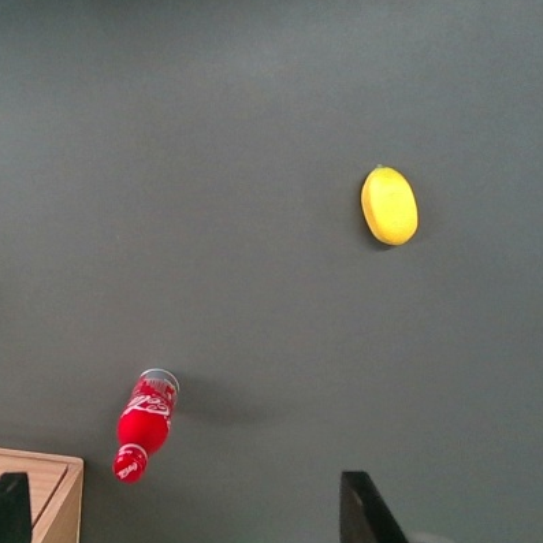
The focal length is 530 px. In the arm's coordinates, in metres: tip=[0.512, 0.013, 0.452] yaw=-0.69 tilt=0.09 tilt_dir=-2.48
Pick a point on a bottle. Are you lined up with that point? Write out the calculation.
Bottle: pixel (144, 424)
Going straight down, the gripper lands at: (213, 262)
Gap right in the picture ≈ -0.069 m
Gap up in the picture ≈ -0.143 m
Picture right, in the arm's axes = (cos(yaw), sin(yaw)) = (cos(-0.69), sin(-0.69)) = (0.771, -0.637)
Picture up, in the arm's axes = (-sin(yaw), cos(yaw)) = (0.637, 0.771)
Move = gap right × picture right + gap up × picture up = -0.069 × (0.771, -0.637) + (-0.143) × (0.637, 0.771) = (-0.144, -0.066) m
Target = tip + move = (0.512, 0.013) + (-0.144, -0.066) = (0.368, -0.053) m
Length of the move = √((-0.144)² + (-0.066)²) = 0.158 m
Lined up (within 0.02 m)? 0.158 ≥ 0.02, so no
